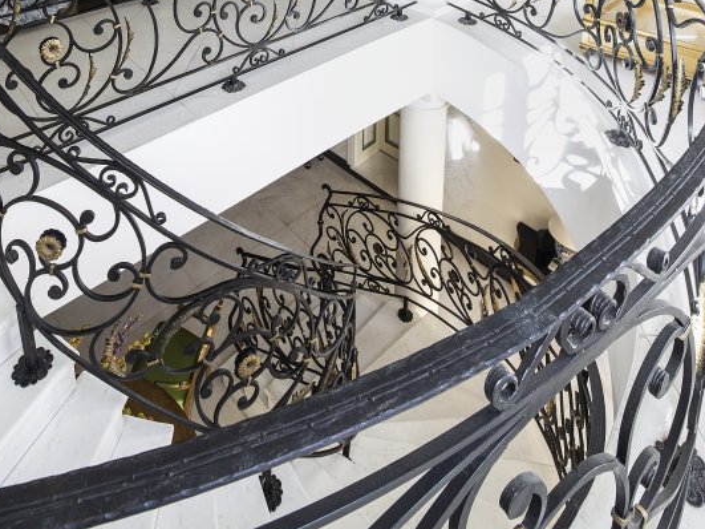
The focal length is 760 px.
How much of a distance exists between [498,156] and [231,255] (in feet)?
14.7

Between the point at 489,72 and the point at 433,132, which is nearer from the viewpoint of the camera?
the point at 489,72

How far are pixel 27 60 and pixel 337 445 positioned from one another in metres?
3.18

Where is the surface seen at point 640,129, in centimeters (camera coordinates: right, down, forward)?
(174, -82, 480)

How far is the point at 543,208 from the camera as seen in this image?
11490 mm

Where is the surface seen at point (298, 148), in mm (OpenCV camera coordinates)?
(-380, -804, 5225)

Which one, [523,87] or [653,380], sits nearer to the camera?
[653,380]

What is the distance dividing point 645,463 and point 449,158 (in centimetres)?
1068

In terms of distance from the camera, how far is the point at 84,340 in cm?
821

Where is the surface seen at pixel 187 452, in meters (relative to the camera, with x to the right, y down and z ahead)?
(-0.20, 0.23, 0.92)

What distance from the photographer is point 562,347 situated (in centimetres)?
118

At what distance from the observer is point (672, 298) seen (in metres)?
3.40

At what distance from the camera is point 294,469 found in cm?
397

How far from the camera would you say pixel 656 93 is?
409 centimetres

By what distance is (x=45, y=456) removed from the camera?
2.80 m

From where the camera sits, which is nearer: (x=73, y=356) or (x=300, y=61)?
(x=73, y=356)

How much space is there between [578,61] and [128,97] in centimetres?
306

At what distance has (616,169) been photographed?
16.1ft

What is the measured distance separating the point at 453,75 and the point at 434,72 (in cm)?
19

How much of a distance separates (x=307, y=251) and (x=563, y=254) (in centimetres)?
327

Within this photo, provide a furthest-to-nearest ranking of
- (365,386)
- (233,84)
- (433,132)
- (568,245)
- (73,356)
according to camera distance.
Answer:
(568,245)
(433,132)
(233,84)
(73,356)
(365,386)

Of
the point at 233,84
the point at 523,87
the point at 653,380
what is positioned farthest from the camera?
the point at 523,87

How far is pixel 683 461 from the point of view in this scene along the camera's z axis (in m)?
1.85
